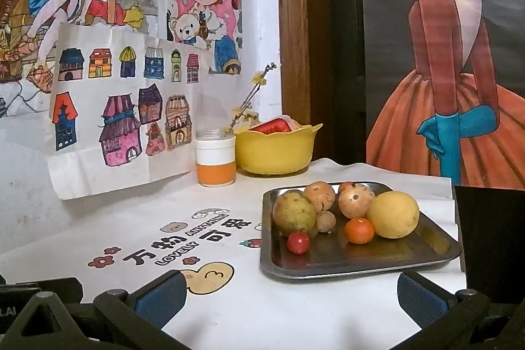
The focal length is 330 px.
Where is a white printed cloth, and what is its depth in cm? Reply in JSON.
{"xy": [244, 311], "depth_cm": 24.9}
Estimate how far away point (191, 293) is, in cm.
27.4
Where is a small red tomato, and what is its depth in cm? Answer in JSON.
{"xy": [299, 243], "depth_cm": 34.3}
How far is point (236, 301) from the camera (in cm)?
26.2
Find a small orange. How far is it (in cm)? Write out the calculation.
Pixel: (360, 231)
Endpoints: (343, 231), (374, 231)
Size in the image = 374 - 343 = 31 px
True size: about 3.6 cm
Distance from the camera = focal length * true size / size in the image = 330 * 3.6 / 31 = 38.3 cm
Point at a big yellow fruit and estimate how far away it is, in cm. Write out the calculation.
Pixel: (392, 213)
Endpoints: (373, 226), (415, 201)
Size in the image = sqrt((415 - 373)^2 + (226 - 201)^2) = 49 px
True size: about 5.7 cm
Distance from the camera = focal length * true size / size in the image = 330 * 5.7 / 49 = 38.4 cm
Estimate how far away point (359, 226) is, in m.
0.36
